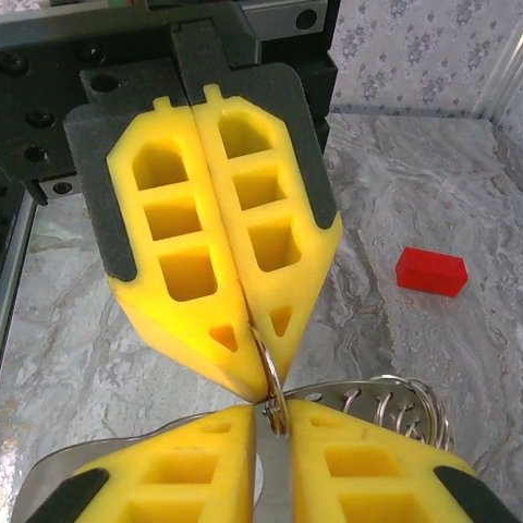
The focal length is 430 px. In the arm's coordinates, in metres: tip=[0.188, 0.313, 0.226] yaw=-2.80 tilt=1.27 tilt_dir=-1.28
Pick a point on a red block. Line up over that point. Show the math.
Red block: at (426, 271)
Spot straight below the gripper: (272, 423)
Offset right in the image ~ 0.182 m
Offset up in the image ~ 0.245 m
Image right, in the arm's axes = (cos(yaw), sin(yaw)) = (cos(-2.80), sin(-2.80)) = (-0.942, -0.335)
Image up, in the arm's axes = (-sin(yaw), cos(yaw)) = (0.335, -0.942)
Move = offset right * image right + offset up * image up = 0.182 * (-0.942, -0.335) + 0.245 * (0.335, -0.942) = (-0.089, -0.292) m
Target = tip + move = (0.188, 0.313) + (-0.089, -0.292) = (0.099, 0.021) m
Distance to move = sqrt((-0.089)**2 + (-0.292)**2) = 0.305 m
Lined up before the move (within 0.02 m)? 0.305 >= 0.02, so no
